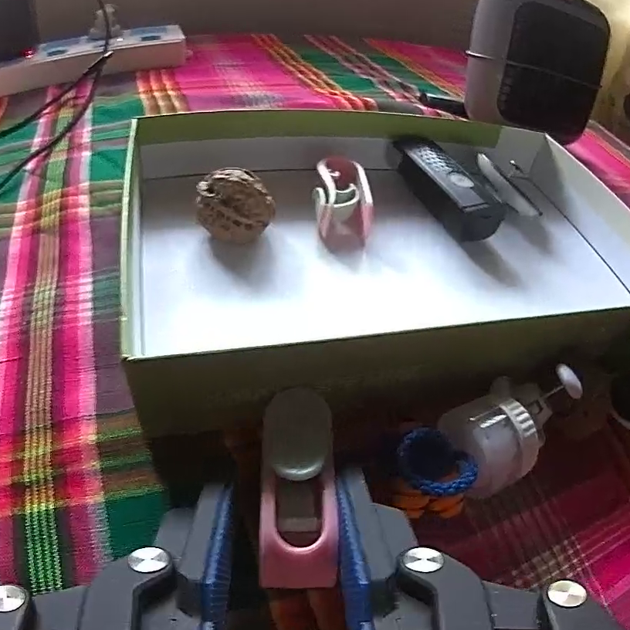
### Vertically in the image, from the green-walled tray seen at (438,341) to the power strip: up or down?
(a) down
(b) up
b

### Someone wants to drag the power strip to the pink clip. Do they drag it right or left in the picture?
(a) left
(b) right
b

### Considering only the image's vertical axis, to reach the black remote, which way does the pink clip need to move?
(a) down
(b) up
b

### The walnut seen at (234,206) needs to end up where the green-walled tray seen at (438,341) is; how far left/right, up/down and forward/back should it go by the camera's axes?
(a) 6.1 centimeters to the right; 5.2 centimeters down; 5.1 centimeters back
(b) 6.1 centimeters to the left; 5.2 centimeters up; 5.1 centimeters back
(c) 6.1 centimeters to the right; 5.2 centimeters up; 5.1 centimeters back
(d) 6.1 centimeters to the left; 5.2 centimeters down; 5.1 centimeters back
a

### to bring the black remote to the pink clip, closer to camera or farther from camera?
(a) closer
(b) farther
a

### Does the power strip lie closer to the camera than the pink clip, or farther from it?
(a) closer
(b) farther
b

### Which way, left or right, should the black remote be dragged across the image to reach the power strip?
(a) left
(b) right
a

